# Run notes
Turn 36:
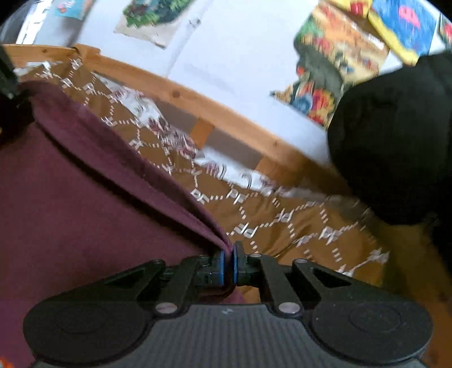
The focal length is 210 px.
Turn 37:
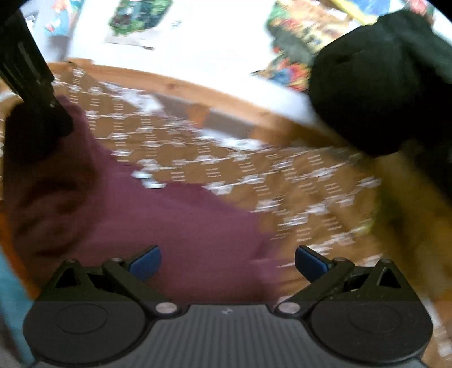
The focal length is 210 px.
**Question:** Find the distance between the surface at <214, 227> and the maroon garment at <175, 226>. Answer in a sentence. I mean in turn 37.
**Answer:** The distance of the surface at <214, 227> from the maroon garment at <175, 226> is about 0.053 metres.

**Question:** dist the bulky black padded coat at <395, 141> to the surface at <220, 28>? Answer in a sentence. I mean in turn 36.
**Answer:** The 3D distance between the bulky black padded coat at <395, 141> and the surface at <220, 28> comes to 0.542 metres.

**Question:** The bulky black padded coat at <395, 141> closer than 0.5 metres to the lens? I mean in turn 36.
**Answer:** Yep.

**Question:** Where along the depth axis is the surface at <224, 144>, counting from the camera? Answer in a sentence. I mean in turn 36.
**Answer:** The camera is separated from the surface at <224, 144> by 0.538 metres.

